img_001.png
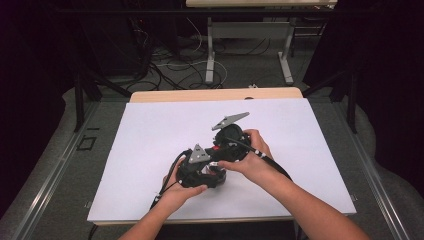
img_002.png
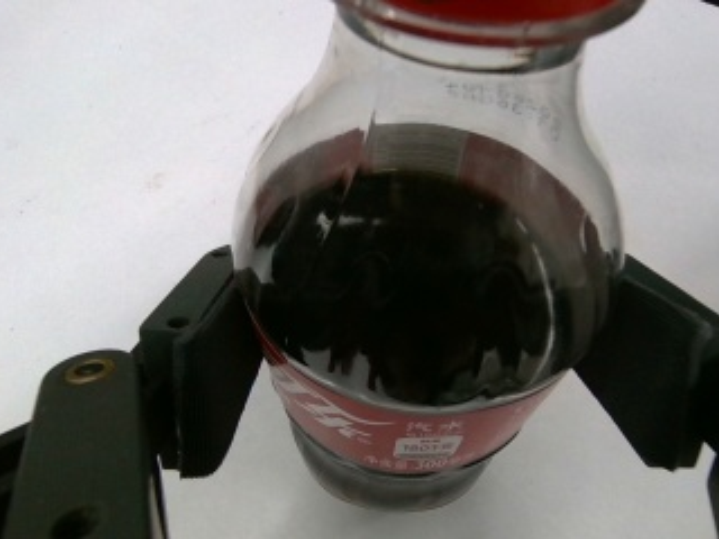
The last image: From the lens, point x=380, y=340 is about 0.064m away.
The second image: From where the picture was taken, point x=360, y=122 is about 0.062m away.
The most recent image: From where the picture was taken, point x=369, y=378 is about 0.065m away.
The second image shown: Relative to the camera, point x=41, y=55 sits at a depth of 0.298m.
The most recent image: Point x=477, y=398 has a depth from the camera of 0.066m.
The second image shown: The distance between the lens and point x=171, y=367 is 0.068m.
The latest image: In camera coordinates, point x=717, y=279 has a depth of 0.224m.
